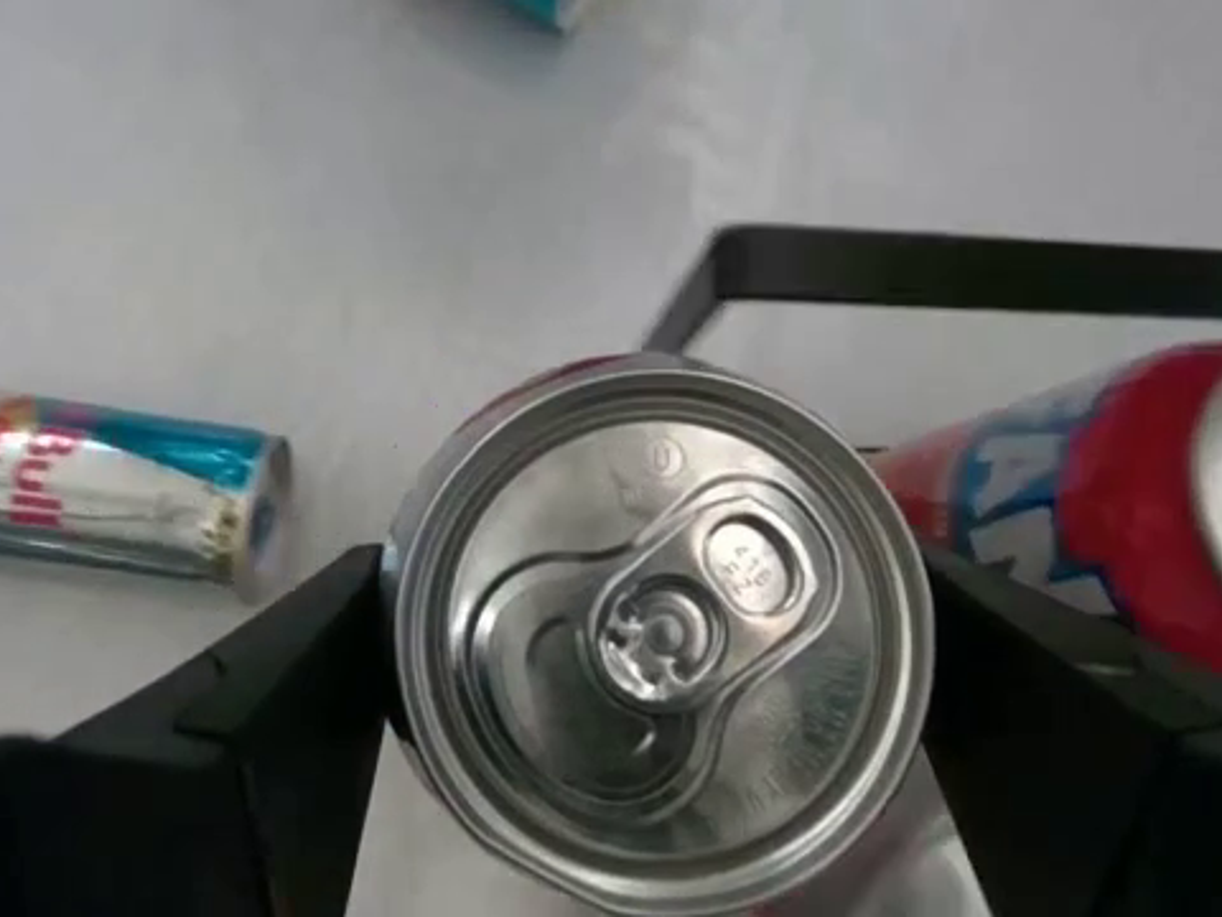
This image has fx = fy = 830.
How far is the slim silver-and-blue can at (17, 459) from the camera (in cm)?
23.2
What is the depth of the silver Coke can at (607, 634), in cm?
8.8
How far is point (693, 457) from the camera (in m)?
0.089
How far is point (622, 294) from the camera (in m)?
0.304
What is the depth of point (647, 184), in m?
0.314
